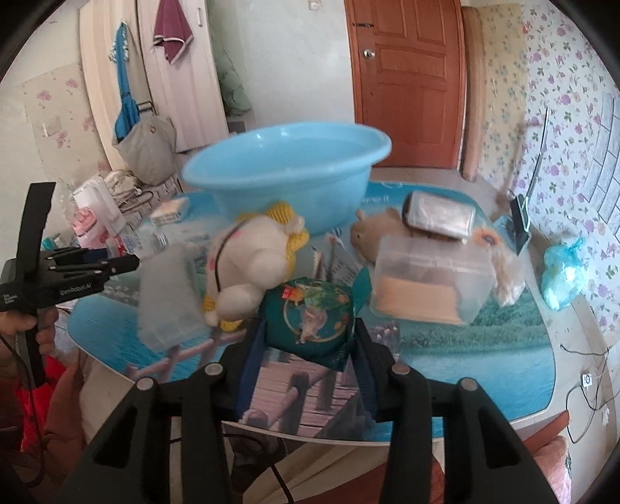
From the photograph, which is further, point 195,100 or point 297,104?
point 297,104

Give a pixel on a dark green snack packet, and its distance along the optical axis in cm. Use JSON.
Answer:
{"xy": [310, 314], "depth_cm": 12.3}

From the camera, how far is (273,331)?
0.120m

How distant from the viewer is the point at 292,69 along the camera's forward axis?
1.175 meters

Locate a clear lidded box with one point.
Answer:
(171, 295)

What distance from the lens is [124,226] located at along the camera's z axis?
631 millimetres

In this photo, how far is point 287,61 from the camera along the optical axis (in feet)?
3.709

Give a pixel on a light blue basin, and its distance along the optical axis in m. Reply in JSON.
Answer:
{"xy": [287, 171], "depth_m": 0.175}

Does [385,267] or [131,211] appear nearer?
[385,267]

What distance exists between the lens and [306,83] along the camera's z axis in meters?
1.252

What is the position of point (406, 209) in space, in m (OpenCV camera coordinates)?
(0.082, -0.042, 0.181)

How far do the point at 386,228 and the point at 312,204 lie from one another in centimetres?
7.4

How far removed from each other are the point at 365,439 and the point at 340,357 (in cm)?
6.5

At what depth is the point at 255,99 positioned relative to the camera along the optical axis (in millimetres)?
1316

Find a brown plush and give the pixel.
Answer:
(376,233)

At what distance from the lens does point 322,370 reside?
15.5 centimetres

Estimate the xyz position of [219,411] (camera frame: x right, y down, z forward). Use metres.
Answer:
(-0.028, 0.048, 0.061)

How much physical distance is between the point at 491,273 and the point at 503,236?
1302 millimetres

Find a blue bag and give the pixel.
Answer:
(562, 271)

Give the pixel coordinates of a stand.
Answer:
[521,221]

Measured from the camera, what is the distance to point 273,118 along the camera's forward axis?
142.3cm

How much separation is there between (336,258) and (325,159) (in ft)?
0.728

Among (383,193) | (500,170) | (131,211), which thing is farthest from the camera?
(500,170)
